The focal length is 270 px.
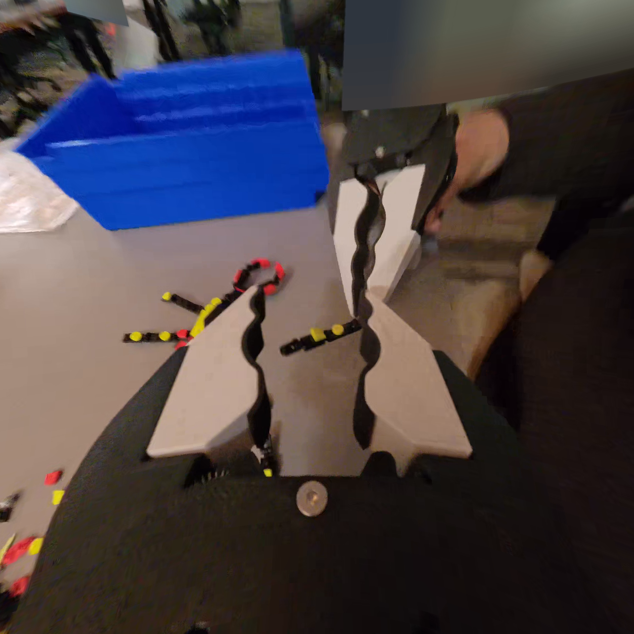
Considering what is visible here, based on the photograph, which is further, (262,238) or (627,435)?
(262,238)

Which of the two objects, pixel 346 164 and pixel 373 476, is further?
pixel 346 164

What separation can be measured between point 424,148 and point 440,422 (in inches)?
6.62

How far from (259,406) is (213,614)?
39 mm

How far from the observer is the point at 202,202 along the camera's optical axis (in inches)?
12.27

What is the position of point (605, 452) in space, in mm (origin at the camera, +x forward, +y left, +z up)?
(135, -146, -69)

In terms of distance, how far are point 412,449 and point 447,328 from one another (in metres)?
0.190

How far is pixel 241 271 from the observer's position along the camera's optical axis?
0.844 ft

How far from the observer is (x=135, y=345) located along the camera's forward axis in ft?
0.792

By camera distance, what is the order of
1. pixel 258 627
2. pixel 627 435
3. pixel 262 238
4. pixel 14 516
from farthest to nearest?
pixel 262 238 > pixel 14 516 > pixel 627 435 > pixel 258 627

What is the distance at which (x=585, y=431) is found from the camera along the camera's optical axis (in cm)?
14.3

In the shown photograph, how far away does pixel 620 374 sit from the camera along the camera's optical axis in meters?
0.147

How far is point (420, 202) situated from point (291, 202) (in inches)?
7.77

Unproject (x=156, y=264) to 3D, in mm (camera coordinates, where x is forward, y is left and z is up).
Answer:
(298, 180, 59)

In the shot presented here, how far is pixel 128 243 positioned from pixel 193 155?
0.141 metres

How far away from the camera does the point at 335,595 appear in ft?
0.129

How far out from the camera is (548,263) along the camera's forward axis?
28.3 centimetres

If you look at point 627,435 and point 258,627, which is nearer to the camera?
point 258,627

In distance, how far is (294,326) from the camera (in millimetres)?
241

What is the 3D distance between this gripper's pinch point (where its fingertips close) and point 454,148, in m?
0.119

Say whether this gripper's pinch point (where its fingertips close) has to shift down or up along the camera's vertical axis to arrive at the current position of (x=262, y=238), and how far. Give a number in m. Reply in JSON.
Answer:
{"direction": "up", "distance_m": 0.076}

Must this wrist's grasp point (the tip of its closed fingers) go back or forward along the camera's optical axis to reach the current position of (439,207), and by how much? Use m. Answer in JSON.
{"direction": "forward", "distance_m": 0.062}

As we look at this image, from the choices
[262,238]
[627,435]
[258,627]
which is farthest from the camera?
[262,238]

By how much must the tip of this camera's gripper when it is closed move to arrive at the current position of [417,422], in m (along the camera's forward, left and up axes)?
(-0.084, -0.026, -0.042)

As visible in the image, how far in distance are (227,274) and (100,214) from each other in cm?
17.9

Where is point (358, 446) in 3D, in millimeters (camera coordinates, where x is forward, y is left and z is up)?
(185, -29, -90)

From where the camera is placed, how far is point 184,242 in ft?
1.032
